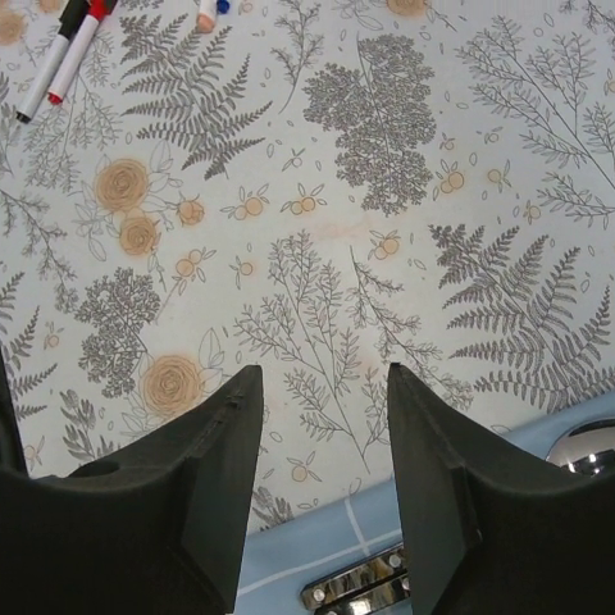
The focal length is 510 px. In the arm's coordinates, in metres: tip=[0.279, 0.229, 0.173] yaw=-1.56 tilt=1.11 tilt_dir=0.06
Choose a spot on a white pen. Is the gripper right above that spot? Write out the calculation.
White pen: pixel (37, 90)
Spot straight below the gripper: (358, 405)
Error right in the image ≈ -0.232 m
Error up in the image ≈ 0.229 m
Image right, in the arm's axes = (cos(yaw), sin(yaw)) = (cos(-1.56), sin(-1.56)) = (0.011, -1.000)
Image up, in the arm's axes = (-sin(yaw), cos(yaw)) = (1.000, 0.011)
Move = error right × image right + error up × image up = -0.232 × (0.011, -1.000) + 0.229 × (1.000, 0.011) = (0.226, 0.235) m
Target = tip + move = (0.279, 0.229) + (0.226, 0.235) = (0.505, 0.464) m
Length of the move = √(0.226² + 0.235²) = 0.326 m
Lined up (within 0.02 m)? 0.326 ≥ 0.02, so no
